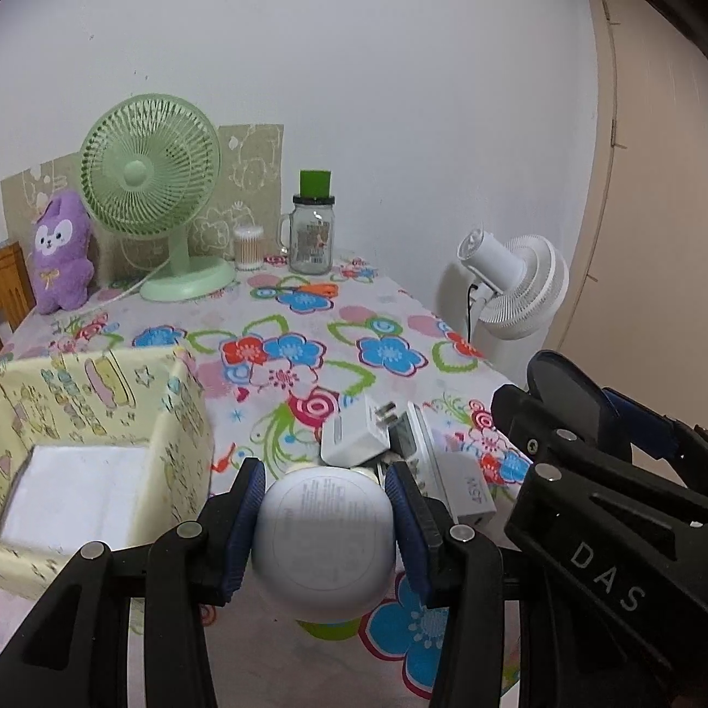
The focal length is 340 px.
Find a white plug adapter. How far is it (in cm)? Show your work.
Pixel: (353, 433)
Endpoints: (320, 452), (395, 413)
Span in the image = sqrt((395 - 320)^2 + (452 - 413)^2) = 85 px
Physical span ≈ 6.2 cm
Depth = focal length * physical span / span in the image = 340 * 6.2 / 85 = 24.8 cm
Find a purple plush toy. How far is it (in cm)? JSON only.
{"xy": [62, 271], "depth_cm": 43.2}
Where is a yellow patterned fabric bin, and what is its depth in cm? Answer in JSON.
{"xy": [126, 396], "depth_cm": 21.4}
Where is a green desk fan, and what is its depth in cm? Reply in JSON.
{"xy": [150, 156], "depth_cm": 31.1}
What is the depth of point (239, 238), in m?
0.56
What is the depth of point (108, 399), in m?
0.21
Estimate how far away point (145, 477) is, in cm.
12.6
